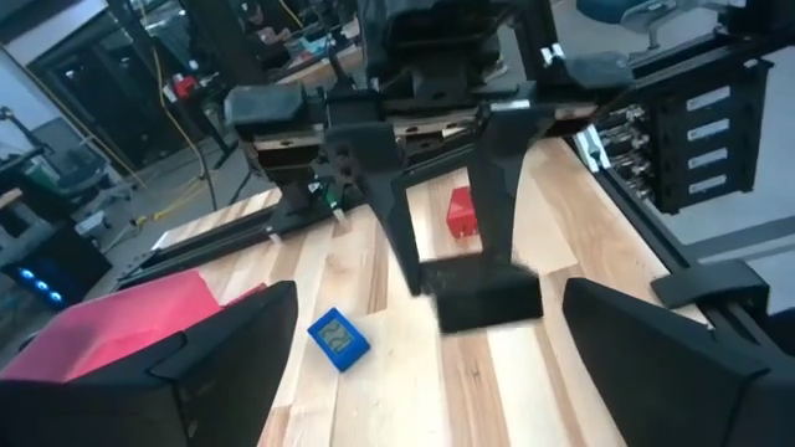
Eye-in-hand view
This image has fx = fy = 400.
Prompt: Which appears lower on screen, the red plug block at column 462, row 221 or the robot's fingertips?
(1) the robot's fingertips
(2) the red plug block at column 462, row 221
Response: 1

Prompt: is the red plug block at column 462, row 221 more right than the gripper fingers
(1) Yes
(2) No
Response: 1

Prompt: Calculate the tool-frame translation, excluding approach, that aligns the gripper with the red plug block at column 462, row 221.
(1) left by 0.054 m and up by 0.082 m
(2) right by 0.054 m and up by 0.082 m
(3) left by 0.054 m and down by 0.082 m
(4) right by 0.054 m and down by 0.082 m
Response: 4

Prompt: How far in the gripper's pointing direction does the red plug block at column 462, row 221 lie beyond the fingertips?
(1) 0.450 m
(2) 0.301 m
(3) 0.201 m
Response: 2

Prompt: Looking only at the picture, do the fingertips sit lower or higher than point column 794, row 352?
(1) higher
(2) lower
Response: 1

